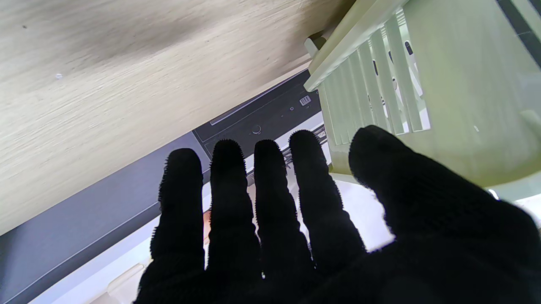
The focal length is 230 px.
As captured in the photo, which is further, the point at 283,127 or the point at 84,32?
the point at 283,127

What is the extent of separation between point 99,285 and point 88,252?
8.4 cm

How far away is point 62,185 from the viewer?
348 mm

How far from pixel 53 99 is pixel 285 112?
1.373 ft

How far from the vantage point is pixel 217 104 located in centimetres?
40.0

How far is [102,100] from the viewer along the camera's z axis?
194 millimetres

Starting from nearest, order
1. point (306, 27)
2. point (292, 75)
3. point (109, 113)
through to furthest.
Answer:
point (109, 113) < point (306, 27) < point (292, 75)

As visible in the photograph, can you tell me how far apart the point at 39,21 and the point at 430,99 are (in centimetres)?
23.6

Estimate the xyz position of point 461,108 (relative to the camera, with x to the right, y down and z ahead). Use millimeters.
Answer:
(126, -28, 153)

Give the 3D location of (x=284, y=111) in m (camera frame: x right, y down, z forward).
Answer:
(0.027, -0.089, 0.531)

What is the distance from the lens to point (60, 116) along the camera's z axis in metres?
0.181

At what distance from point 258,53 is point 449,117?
217mm

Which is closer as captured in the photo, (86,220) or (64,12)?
(64,12)

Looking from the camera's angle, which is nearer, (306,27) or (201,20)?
(201,20)

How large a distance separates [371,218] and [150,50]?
0.580 metres

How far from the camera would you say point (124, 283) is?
0.548m

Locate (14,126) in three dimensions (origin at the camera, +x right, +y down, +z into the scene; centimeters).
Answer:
(-18.2, -1.7, 15.9)

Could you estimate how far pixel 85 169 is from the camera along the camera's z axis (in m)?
0.338

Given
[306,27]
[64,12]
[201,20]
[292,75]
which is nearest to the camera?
[64,12]

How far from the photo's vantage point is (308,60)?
0.468m

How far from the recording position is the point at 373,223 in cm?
57.5

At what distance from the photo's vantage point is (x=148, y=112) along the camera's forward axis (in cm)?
27.1

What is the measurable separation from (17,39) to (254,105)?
1.394 ft
